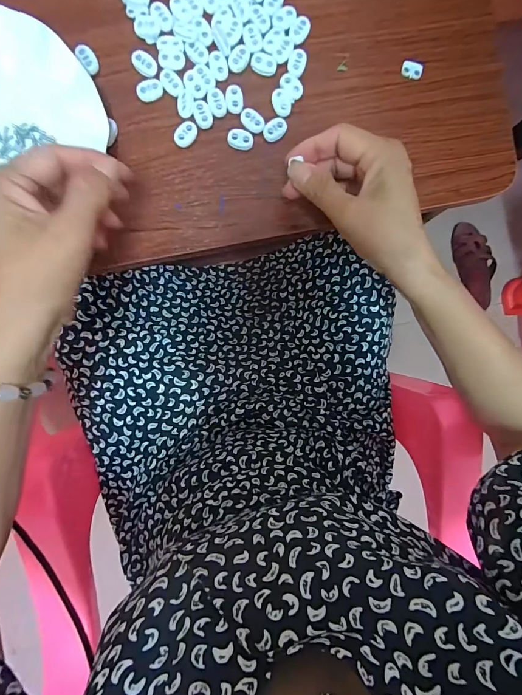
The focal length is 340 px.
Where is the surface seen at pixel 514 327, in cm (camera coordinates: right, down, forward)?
(67.7, -5.1, 89.7)

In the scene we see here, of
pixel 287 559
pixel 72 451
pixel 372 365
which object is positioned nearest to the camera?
pixel 287 559

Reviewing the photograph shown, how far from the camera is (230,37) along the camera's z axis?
12.35 inches

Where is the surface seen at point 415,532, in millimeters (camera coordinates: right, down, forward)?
(128, 154, 272)

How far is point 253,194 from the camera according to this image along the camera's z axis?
0.326 m

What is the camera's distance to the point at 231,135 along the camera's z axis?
31.4 cm

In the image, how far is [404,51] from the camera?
0.325 metres

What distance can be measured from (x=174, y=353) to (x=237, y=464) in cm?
16.2

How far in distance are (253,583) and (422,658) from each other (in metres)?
0.101

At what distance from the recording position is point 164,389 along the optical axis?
0.418 metres

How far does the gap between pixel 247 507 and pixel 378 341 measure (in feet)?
0.857

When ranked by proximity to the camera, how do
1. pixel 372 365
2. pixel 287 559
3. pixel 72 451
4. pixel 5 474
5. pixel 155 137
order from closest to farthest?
pixel 287 559 < pixel 5 474 < pixel 155 137 < pixel 72 451 < pixel 372 365

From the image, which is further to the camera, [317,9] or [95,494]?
[95,494]

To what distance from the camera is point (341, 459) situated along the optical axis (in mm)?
374

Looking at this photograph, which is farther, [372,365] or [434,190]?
[372,365]

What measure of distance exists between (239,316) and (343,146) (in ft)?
0.895

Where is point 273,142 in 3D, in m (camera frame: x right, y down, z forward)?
(0.011, -0.185, 0.320)

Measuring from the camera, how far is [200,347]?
0.456m

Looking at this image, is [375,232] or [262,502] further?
[262,502]

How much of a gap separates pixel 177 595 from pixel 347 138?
0.334 m

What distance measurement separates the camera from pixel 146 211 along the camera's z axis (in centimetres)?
31.4

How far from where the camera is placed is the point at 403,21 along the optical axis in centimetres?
32.4

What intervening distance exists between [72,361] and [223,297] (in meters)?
0.214
